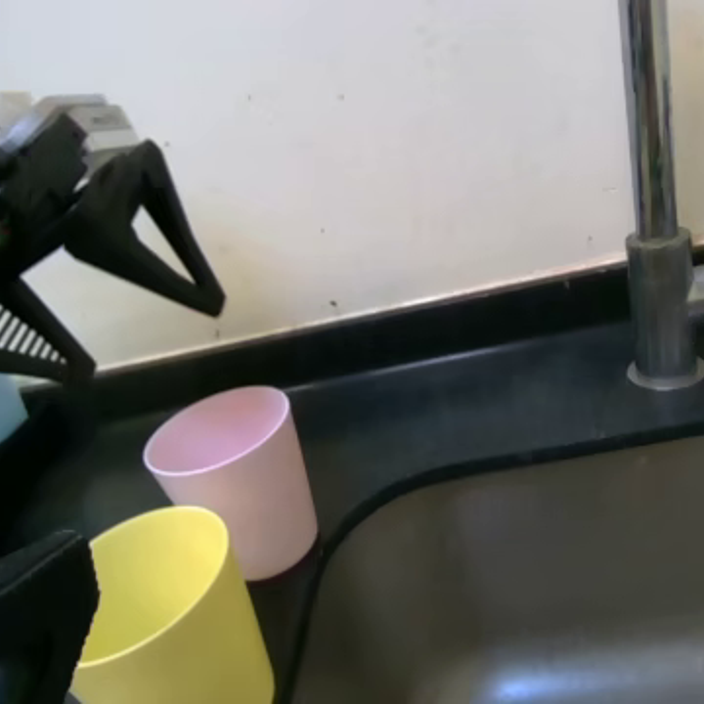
Between the faucet and the yellow cup at (175, 642), my fingertips are closest to the yellow cup.
